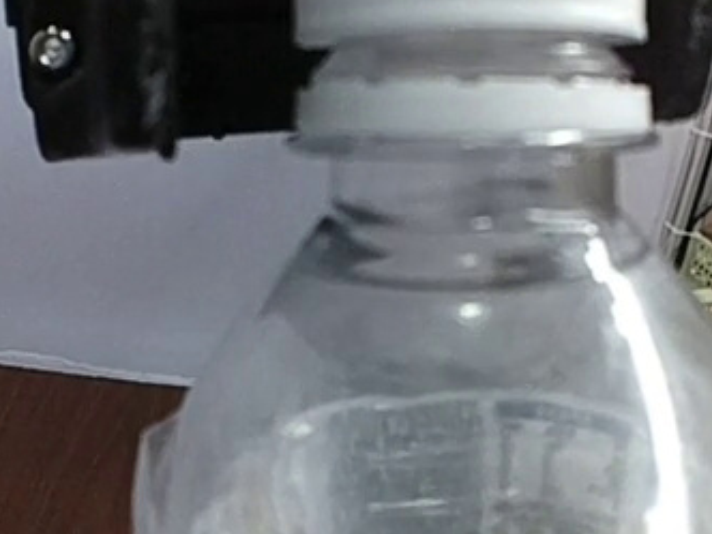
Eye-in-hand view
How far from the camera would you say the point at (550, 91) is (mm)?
Roughly 59 mm.
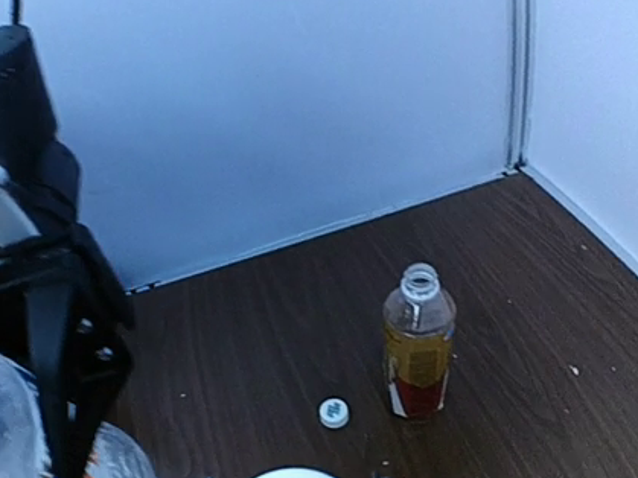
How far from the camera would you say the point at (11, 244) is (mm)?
Roughly 193 mm.
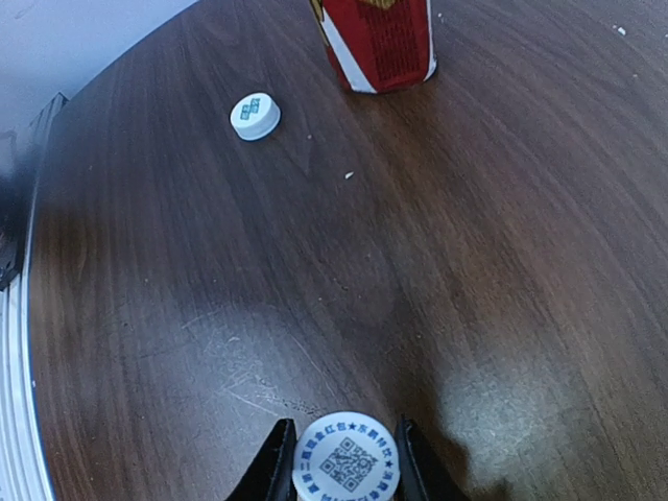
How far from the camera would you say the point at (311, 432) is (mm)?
Roughly 85 mm.
